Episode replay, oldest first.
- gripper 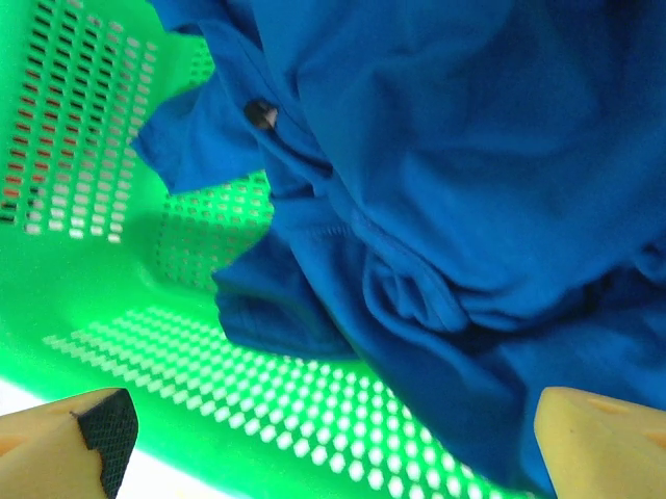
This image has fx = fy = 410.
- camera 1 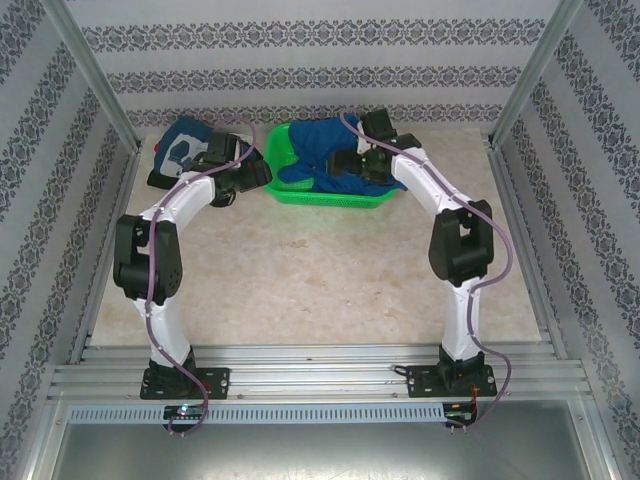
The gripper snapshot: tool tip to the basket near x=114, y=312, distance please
8 inches

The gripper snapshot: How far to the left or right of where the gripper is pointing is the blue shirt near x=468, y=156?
Right by 2 inches

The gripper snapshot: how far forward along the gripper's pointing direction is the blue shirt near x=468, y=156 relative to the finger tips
4 inches

